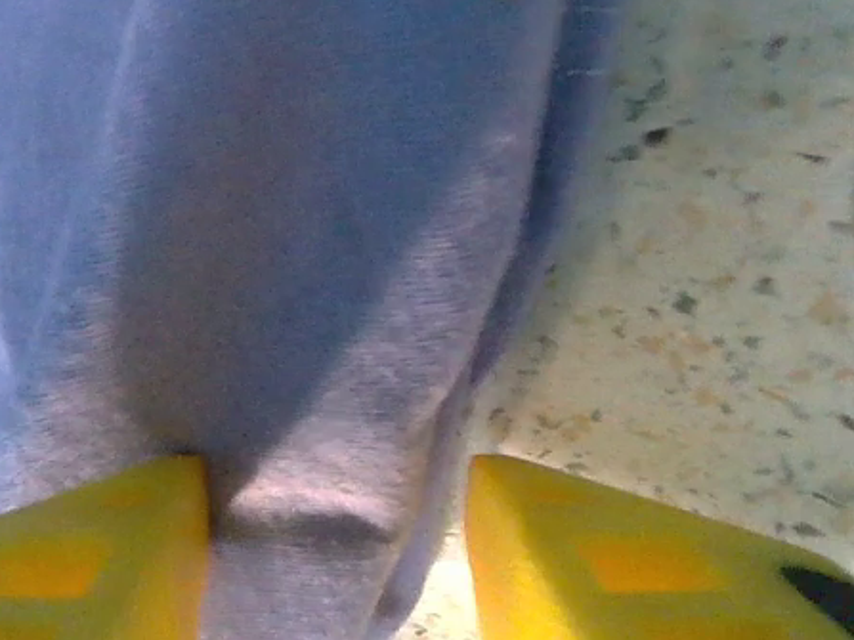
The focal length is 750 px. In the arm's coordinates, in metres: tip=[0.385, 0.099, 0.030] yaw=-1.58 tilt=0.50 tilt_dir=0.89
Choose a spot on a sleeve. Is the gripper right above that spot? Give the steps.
Sleeve: at (287, 230)
Going straight down, the gripper lands at: (336, 493)
Offset right in the picture ≈ -0.006 m
Offset up in the picture ≈ 0.033 m
Picture right, in the arm's axes = (cos(yaw), sin(yaw)) = (cos(-1.58), sin(-1.58)) = (-0.009, -1.000)
Picture up, in the arm's axes = (-sin(yaw), cos(yaw)) = (1.000, -0.009)
Move = offset right × picture right + offset up × picture up = -0.006 × (-0.009, -1.000) + 0.033 × (1.000, -0.009) = (0.033, 0.006) m
Target = tip + move = (0.385, 0.099) + (0.033, 0.006) = (0.418, 0.105) m
Distance to move = √(0.033² + 0.006²) = 0.034 m
Lined up (within 0.02 m)? 0.034 ≥ 0.02, so no
